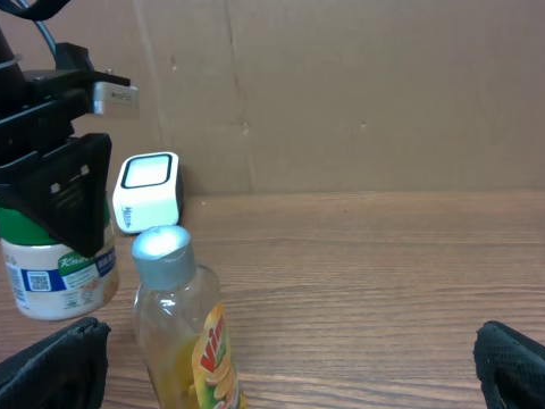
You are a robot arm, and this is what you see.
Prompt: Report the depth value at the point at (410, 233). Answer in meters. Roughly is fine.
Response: The point at (410, 233) has a depth from the camera of 0.49 m.

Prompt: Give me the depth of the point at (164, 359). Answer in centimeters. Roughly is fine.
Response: The camera is separated from the point at (164, 359) by 21 cm.

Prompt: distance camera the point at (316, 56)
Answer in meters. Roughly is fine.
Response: The range from the camera to the point at (316, 56) is 0.55 m.

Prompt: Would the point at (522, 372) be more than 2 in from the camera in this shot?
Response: Yes

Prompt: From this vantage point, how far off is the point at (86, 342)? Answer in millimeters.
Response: The estimated depth of the point at (86, 342) from the camera is 87 mm.

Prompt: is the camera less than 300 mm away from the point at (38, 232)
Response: Yes

